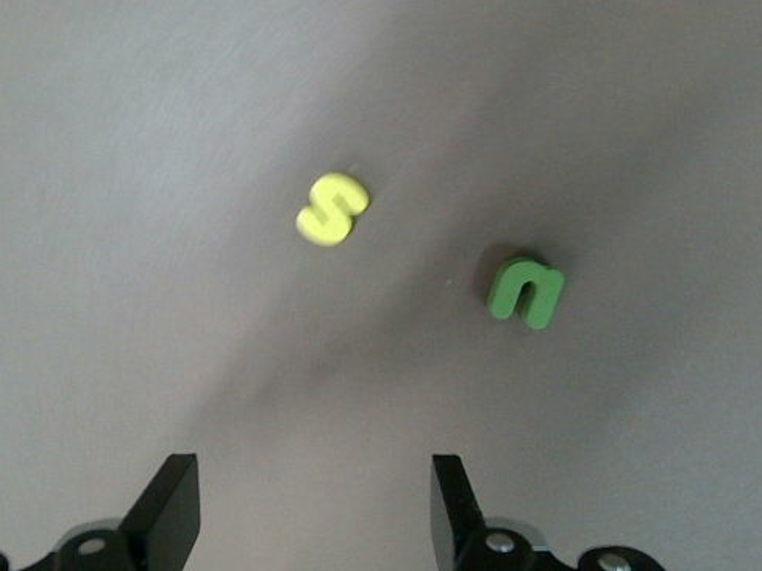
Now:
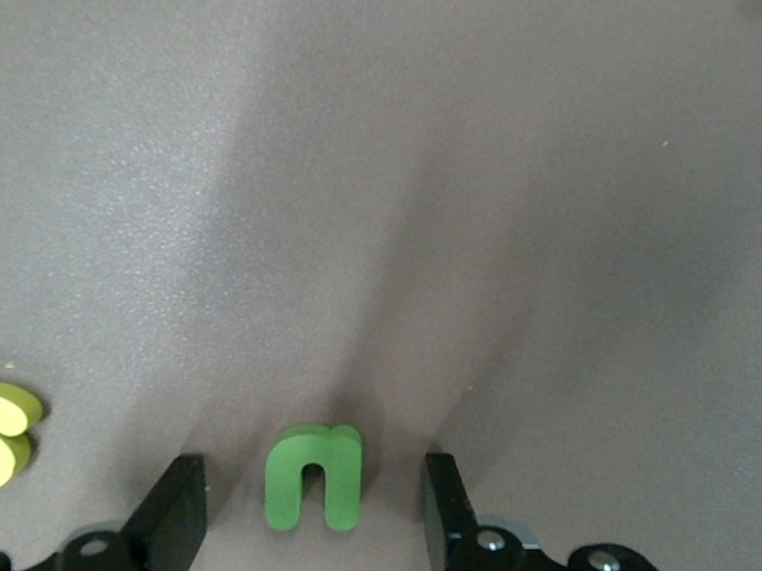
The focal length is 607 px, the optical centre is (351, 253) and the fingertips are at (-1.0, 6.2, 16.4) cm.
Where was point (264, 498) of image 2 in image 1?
[494, 296]
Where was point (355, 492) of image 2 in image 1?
[550, 306]
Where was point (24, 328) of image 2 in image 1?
[367, 142]
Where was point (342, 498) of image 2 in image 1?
[541, 309]
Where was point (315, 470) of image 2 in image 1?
[531, 286]
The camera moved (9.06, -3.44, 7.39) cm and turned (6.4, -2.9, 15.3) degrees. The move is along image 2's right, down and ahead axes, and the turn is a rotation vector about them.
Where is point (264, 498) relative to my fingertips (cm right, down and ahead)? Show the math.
In image 1: (494, 296)
Lens distortion: small
Corrected for the turn = (494, 296) rotated by (-6.4, 2.9, -15.3) degrees = (544, 321)
Parallax in x = 544 − 264 = 280 px
Pixels from centre = 544 − 351 = 193 px
Depth = (focal length × move right − pixels from centre × move ahead) ÷ parallax = (607 × 9.06 − 193 × 7.39) ÷ 280 = (5499.42 − 1426.27) ÷ 280 = 4073.15 ÷ 280 = 14.5 cm
Right of the camera = (x − centre x) × depth ÷ focal length = (264 − 351) × 14.5 ÷ 607 = -2.1 cm
Down from the camera = (y − centre y) × depth ÷ focal length = (498 − 253) × 14.5 ÷ 607 = 5.9 cm
Offset = (right, down, depth) − fingertips = (-2.1, 5.9, 14.5) − (-1.0, 6.2, 16.4) = (-1.1, -0.3, -1.9) cm
Would closing now pinch that exact spot? yes
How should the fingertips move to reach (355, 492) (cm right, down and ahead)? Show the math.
In image 1: (550, 306)
Lens distortion: small
Corrected for the turn = (550, 306) rotated by (-6.4, 2.9, -15.3) degrees = (603, 315)
Parallax in x = 603 − 355 = 248 px
Pixels from centre = 603 − 351 = 252 px
Depth = (focal length × move right − pixels from centre × move ahead) ÷ parallax = (607 × 9.06 − 252 × 7.39) ÷ 248 = (5499.42 − 1862.28) ÷ 248 = 3637.14 ÷ 248 = 14.7 cm
Right of the camera = (x − centre x) × depth ÷ focal length = (355 − 351) × 14.7 ÷ 607 = 0.1 cm
Down from the camera = (y − centre y) × depth ÷ focal length = (492 − 253) × 14.7 ÷ 607 = 5.8 cm
Offset = (right, down, depth) − fingertips = (0.1, 5.8, 14.7) − (-1.0, 6.2, 16.4) = (1.1, -0.4, -1.7) cm
Would closing now pinch that exact spot? yes
